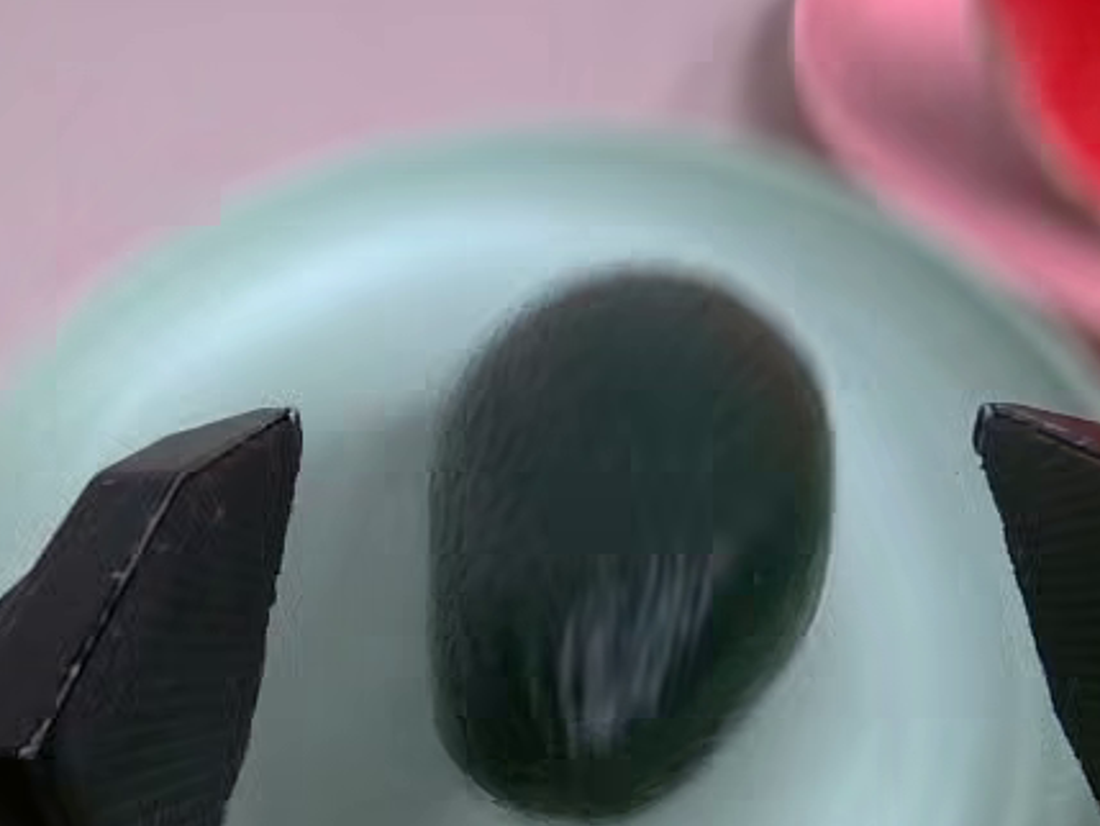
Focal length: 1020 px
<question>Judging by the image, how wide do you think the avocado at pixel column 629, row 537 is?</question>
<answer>About 51 millimetres.</answer>
